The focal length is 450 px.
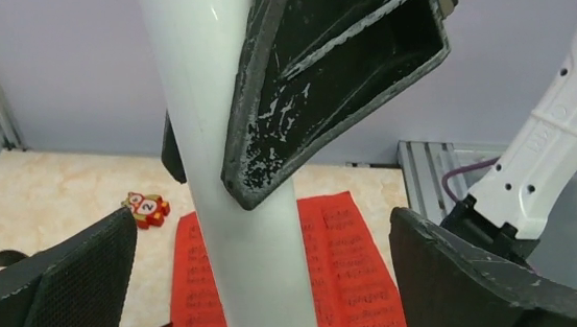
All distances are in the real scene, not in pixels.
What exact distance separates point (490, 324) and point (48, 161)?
2.683ft

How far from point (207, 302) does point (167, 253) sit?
4.05 inches

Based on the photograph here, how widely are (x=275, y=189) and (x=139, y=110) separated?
2.368 feet

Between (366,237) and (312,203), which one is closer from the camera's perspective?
(366,237)

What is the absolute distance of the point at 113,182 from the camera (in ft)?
2.37

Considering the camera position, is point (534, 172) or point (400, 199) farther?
point (400, 199)

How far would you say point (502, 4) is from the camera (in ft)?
2.11

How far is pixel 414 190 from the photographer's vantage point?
706mm

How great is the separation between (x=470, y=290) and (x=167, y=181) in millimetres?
673

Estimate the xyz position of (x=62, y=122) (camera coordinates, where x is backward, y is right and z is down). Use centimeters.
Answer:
(-82.2, -42.6, -7.7)

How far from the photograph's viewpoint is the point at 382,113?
76.7 cm

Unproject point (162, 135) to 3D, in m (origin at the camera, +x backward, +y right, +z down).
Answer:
(-0.824, -0.235, -0.052)

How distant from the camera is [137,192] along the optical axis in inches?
27.70

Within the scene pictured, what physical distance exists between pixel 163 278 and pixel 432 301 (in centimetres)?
51.8

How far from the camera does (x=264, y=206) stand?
135 mm

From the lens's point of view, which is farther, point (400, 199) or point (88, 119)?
point (88, 119)

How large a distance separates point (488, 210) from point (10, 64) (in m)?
0.77

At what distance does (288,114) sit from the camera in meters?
0.13

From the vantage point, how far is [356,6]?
14.0 cm

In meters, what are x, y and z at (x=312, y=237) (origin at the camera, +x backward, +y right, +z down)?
(-0.632, 0.032, 0.103)

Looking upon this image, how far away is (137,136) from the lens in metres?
0.83

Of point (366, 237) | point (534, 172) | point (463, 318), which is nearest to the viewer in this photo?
point (463, 318)

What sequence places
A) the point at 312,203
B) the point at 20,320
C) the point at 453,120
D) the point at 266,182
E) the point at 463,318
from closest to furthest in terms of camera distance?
the point at 20,320 → the point at 463,318 → the point at 266,182 → the point at 312,203 → the point at 453,120
